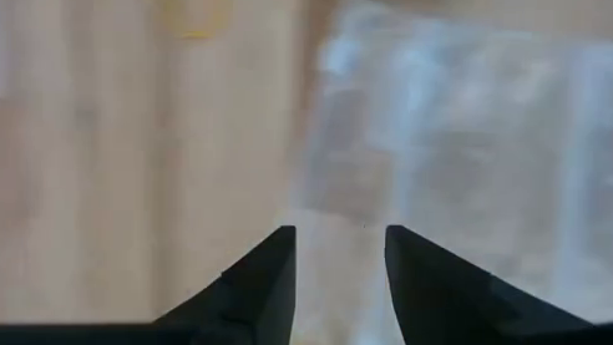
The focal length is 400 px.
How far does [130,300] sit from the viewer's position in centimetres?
25.0

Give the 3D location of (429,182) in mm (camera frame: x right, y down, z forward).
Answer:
(51, 4, 167)

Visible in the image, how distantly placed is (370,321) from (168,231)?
0.122 metres

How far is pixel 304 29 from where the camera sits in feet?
0.593

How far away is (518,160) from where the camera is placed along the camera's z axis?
0.153m

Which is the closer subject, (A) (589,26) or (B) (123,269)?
(A) (589,26)

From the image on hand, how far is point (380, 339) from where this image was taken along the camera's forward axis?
7.32 inches

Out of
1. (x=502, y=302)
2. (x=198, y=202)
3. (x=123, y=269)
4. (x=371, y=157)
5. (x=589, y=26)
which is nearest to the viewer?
(x=502, y=302)

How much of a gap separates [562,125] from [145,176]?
205mm

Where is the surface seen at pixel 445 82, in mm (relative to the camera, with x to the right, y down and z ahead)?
(55, -36, 160)

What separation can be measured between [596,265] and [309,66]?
13.9 centimetres

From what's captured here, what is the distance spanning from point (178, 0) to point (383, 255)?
0.530 feet

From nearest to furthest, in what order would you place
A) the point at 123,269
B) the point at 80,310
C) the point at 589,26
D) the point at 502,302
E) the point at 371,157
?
the point at 502,302
the point at 589,26
the point at 371,157
the point at 123,269
the point at 80,310

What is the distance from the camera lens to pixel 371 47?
16.9cm

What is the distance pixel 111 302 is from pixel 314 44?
20.5cm

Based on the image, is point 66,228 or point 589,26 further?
point 66,228

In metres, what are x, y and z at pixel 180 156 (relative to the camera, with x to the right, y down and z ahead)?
(-0.068, -0.009, 0.219)

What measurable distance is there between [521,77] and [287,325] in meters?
0.125

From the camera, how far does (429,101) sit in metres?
0.163

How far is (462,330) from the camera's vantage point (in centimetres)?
6.5

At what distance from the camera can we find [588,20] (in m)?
0.139

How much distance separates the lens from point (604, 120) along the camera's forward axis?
14.1 centimetres

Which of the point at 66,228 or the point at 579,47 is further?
the point at 66,228
